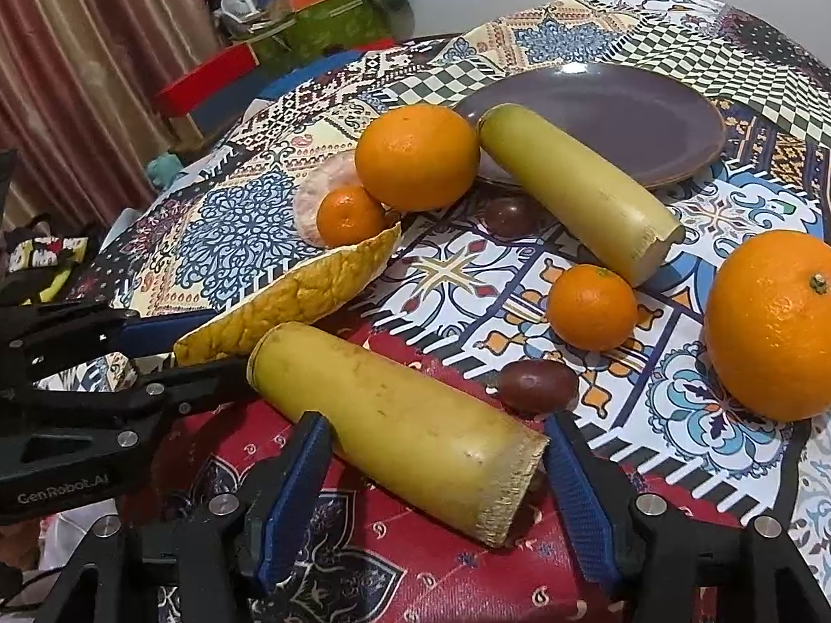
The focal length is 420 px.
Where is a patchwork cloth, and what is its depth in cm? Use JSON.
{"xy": [459, 299], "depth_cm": 17.8}
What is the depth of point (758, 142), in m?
0.213
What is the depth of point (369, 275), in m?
0.178
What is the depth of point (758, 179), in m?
0.187
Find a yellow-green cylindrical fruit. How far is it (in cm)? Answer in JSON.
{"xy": [459, 459], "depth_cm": 10.0}
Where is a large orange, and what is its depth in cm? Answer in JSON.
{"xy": [417, 157], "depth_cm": 18.4}
